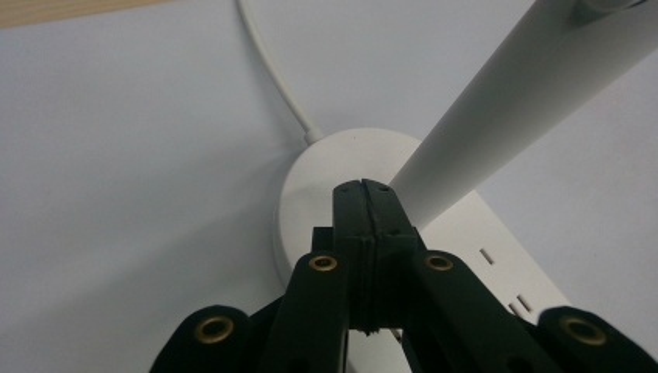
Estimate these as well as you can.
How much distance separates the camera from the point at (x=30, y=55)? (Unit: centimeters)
about 18.0 centimeters
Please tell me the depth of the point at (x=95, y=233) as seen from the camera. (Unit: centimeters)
about 14.8 centimeters
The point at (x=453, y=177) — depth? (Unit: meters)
about 0.083 meters
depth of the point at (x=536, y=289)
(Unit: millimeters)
about 148 millimeters
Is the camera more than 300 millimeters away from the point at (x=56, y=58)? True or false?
false
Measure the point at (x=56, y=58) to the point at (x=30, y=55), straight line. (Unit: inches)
about 0.5 inches
